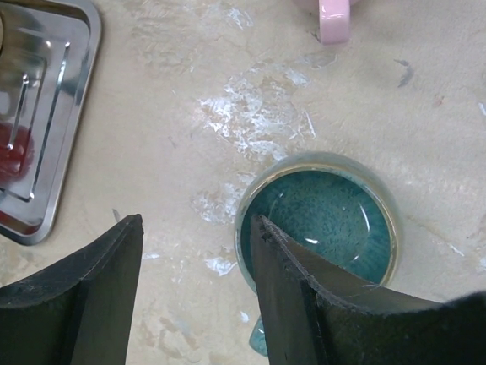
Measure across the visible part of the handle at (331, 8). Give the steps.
Actual size ≈ 1.5 cm
Edge pixels: (320, 8), (349, 8)
Size in the image = 349 − 320 = 29 px
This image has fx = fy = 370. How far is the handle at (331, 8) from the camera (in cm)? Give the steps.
Depth = focal length × actual size ÷ size in the image = 370 × 1.5 ÷ 29 = 19.1 cm
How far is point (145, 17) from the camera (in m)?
0.34
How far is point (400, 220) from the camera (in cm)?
26.8
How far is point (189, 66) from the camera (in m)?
0.32
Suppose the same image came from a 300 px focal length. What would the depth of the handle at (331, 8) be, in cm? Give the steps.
Depth = focal length × actual size ÷ size in the image = 300 × 1.5 ÷ 29 = 15.5 cm
